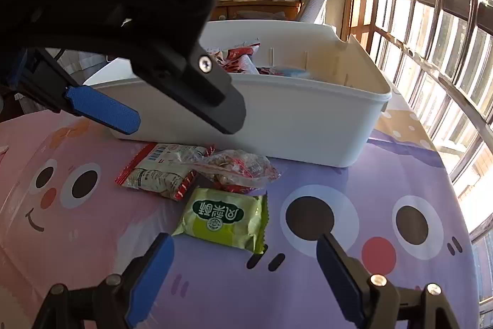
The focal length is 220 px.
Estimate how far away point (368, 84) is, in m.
0.172
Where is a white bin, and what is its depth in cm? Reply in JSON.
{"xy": [321, 120], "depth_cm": 15.4}
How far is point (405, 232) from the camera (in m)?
0.148
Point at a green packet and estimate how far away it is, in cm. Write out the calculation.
Location: (227, 218)
Endpoints: (183, 212), (266, 225)
Apparent span = sqrt((266 - 183)^2 + (225 - 212)^2) = 84 px
Real span ≈ 6.1 cm
Depth = focal length * real span / apparent span = 220 * 6.1 / 84 = 16.0 cm
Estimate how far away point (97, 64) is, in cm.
107.9
